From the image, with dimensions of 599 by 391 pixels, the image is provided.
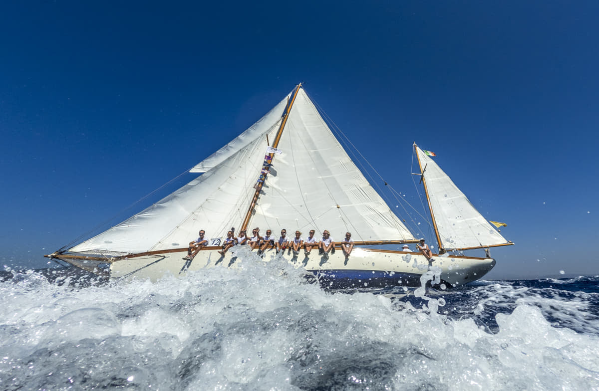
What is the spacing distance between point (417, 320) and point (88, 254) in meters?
12.4

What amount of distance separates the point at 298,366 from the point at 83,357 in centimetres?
187

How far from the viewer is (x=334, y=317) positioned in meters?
3.14

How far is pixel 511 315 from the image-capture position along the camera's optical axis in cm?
321

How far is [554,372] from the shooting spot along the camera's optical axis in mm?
2100

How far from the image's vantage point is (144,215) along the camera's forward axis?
37.2 ft

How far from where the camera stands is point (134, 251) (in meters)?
10.4

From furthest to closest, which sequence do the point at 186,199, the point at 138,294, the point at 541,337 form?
the point at 186,199, the point at 138,294, the point at 541,337

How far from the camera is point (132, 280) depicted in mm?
8945

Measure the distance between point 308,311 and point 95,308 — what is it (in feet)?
8.32

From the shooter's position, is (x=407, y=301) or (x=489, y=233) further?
(x=489, y=233)

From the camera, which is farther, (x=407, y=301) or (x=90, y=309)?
(x=407, y=301)

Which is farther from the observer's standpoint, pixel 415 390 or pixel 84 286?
pixel 84 286

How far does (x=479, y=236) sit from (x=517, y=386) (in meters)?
17.4

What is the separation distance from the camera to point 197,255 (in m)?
9.30

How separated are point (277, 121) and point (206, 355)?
15.9 meters

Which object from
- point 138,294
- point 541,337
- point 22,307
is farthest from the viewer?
point 138,294

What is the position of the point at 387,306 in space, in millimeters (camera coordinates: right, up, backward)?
(1296, -1650, -3604)

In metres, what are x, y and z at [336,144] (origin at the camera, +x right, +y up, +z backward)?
(2.21, 3.08, -14.68)

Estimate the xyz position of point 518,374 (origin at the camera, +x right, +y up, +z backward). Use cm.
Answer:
(186, -152, -207)

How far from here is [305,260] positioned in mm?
9922

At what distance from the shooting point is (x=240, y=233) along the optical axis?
1077 cm

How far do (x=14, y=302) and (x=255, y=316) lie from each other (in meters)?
3.77
